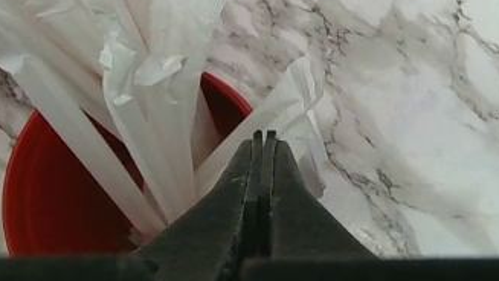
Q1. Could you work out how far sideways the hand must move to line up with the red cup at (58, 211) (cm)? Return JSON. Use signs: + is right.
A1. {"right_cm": -9}

